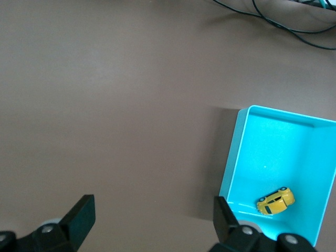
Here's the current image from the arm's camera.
Estimate how far from the lens the car at (x=275, y=201) is.
about 56.1 cm
Give an estimate of the overall length of the car at (x=275, y=201).
about 10.4 cm
Could you tell me how far apart the bin at (x=234, y=157) and the car at (x=275, y=201) really are?
about 19.1 cm
what is distance of the bin at (x=234, y=157) to the camera
about 51.3 cm
